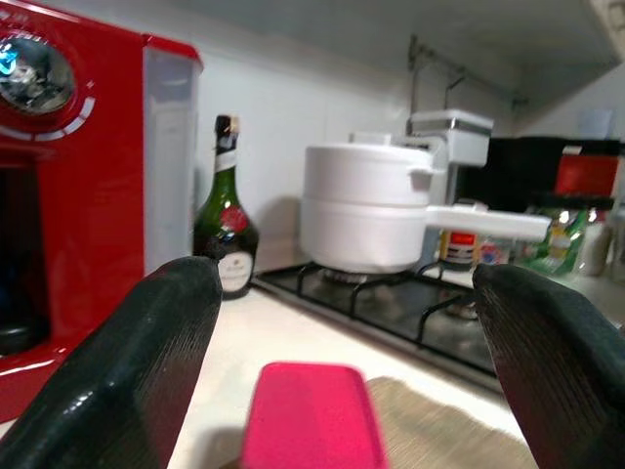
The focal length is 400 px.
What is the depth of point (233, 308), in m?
0.515
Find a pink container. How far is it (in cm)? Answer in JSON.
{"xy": [311, 420], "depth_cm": 19.9}
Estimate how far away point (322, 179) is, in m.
0.541
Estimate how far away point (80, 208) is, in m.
0.284
